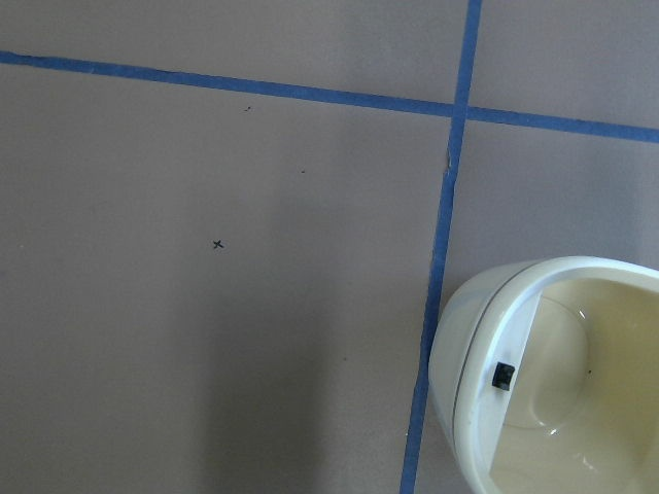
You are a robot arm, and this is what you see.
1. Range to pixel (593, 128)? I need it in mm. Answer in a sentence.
From the viewpoint of this photo, pixel (593, 128) is 356 mm away.
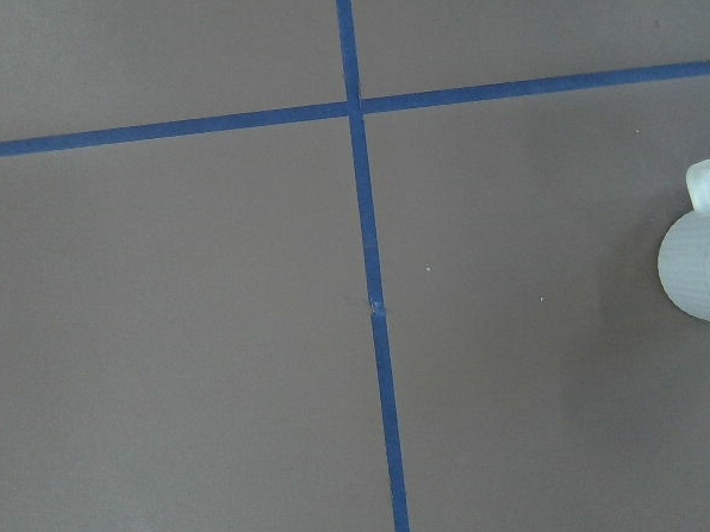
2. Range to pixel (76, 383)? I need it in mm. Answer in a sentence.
From the viewpoint of this photo, pixel (76, 383) is 374 mm away.
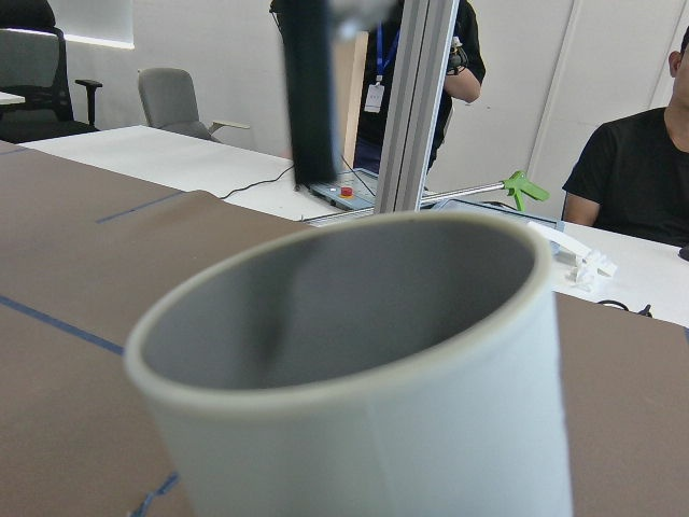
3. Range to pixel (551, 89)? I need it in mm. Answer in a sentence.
From the viewpoint of this photo, pixel (551, 89) is 2248 mm away.
